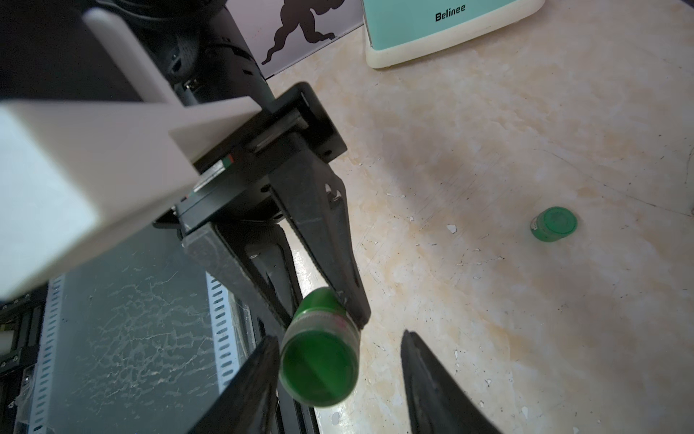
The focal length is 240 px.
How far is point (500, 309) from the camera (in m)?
0.296
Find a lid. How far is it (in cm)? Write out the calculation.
Position in the image: (560, 220)
Edges: (555, 233), (564, 208)
Apparent span = sqrt((564 - 555)^2 + (233 - 208)^2) = 27 px
Physical span ≈ 3.0 cm
Depth = focal length * physical span / apparent span = 240 * 3.0 / 27 = 26.7 cm
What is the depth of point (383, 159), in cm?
40.4
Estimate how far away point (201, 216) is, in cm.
10.8
